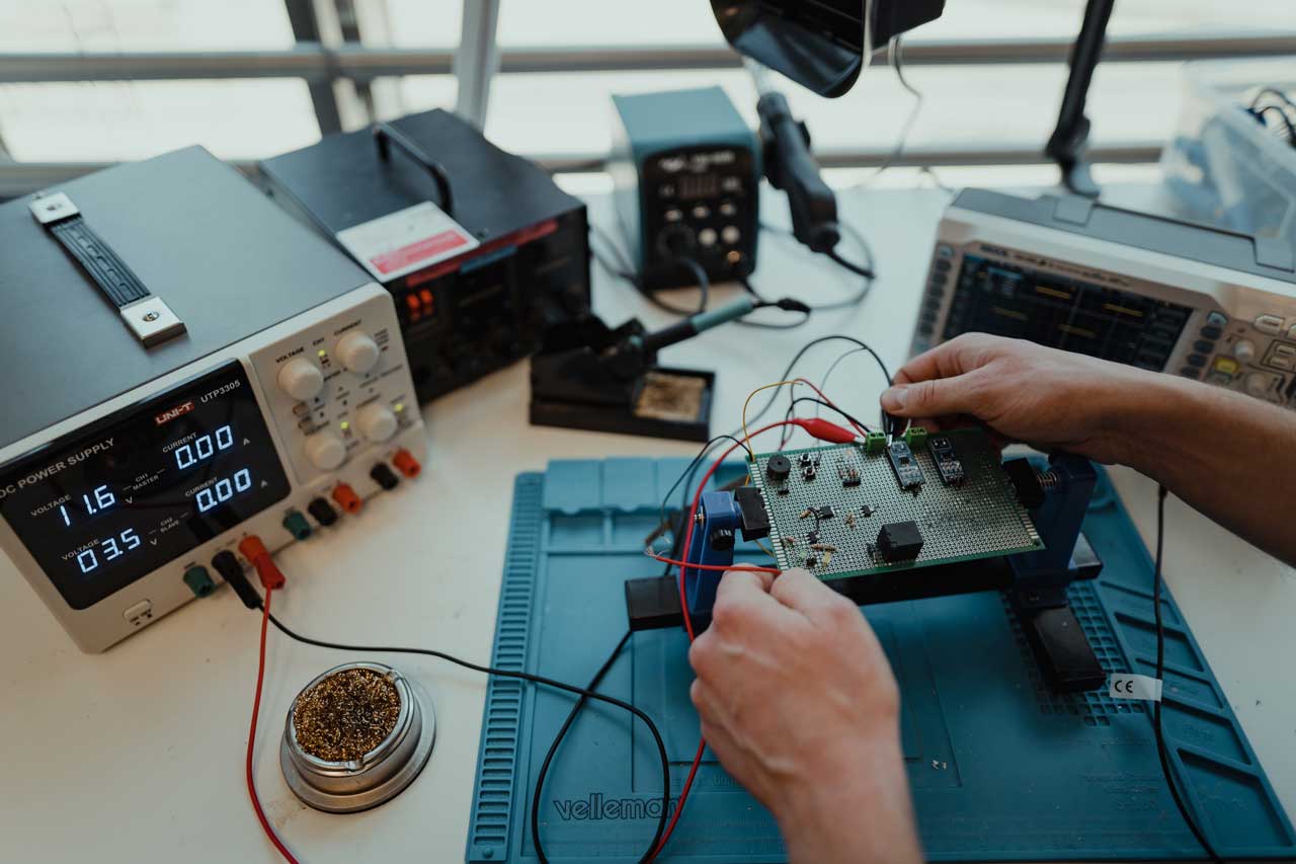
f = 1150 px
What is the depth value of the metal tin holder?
~0.605 meters
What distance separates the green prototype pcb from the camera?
~0.629 meters
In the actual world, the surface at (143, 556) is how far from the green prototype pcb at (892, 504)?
~0.424 meters
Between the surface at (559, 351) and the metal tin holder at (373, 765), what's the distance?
~0.323 meters
